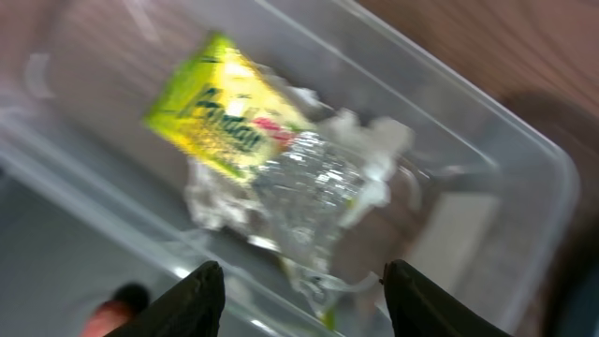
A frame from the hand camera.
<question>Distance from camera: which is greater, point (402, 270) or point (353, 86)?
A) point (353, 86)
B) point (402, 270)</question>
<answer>A</answer>
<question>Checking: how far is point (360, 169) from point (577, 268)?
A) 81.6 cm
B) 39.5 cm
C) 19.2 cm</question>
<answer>C</answer>
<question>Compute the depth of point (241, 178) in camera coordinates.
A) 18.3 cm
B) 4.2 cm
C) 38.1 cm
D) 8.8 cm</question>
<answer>A</answer>
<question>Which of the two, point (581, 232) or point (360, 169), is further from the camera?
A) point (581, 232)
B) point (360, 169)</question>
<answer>A</answer>
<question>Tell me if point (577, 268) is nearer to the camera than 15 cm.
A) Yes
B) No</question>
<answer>B</answer>
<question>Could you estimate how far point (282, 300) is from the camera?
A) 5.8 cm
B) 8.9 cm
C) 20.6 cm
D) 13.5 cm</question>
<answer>C</answer>
